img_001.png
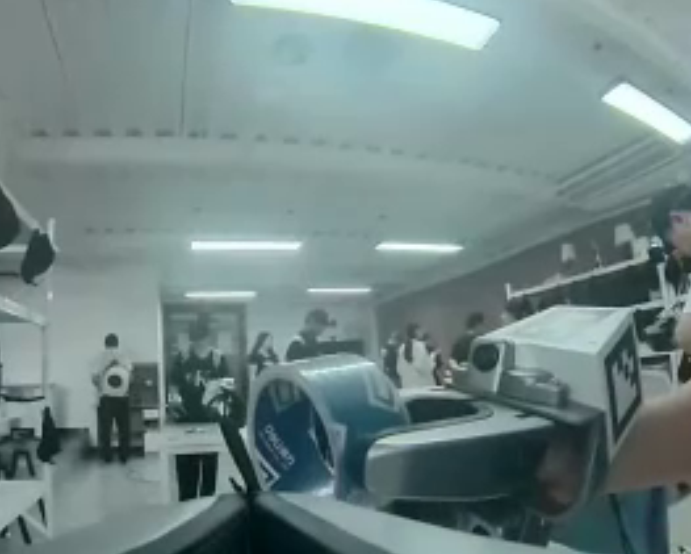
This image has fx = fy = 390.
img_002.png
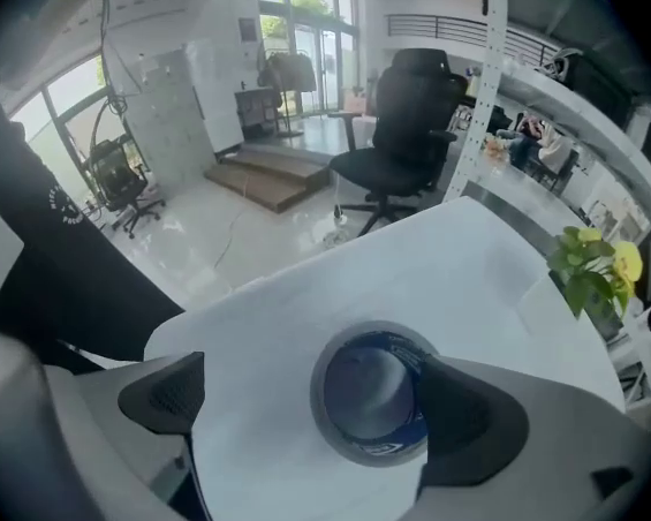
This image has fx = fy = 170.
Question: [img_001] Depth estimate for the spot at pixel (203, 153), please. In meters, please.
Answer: 2.80 m

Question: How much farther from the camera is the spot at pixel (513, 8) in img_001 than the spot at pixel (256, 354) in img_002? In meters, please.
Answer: 1.80 m

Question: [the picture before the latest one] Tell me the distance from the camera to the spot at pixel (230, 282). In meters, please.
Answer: 4.74 m

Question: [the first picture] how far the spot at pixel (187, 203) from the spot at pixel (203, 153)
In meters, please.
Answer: 1.02 m

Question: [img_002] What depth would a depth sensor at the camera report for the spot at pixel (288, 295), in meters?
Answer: 0.18 m

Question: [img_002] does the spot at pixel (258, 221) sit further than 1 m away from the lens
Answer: yes

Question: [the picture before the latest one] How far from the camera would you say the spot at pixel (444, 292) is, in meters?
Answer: 5.50 m

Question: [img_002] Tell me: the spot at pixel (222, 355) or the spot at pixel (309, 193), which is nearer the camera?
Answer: the spot at pixel (222, 355)

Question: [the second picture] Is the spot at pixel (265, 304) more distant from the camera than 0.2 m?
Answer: no

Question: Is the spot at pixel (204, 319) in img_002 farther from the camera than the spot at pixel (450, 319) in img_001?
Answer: no

